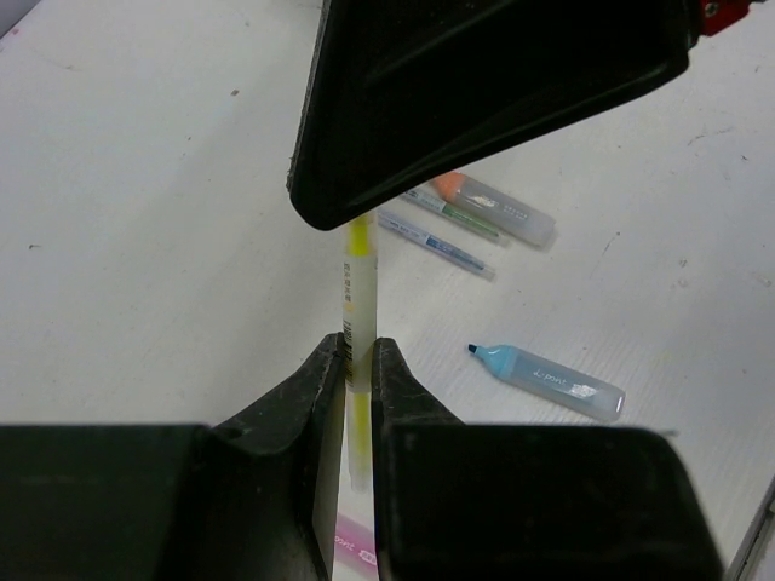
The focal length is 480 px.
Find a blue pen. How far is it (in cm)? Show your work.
Pixel: (534, 374)
Edge pixels: (469, 348), (621, 409)
Size in the image = √((621 − 469)² + (409 − 348)²) = 164 px
Real size ≈ 10.4 cm
Depth = focal length × real size / size in the image = 480 × 10.4 / 164 = 30.4 cm
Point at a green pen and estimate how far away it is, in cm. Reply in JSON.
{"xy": [424, 196], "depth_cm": 35.7}
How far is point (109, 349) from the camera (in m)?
0.350
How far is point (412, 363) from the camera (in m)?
0.330
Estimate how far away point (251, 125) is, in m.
0.396
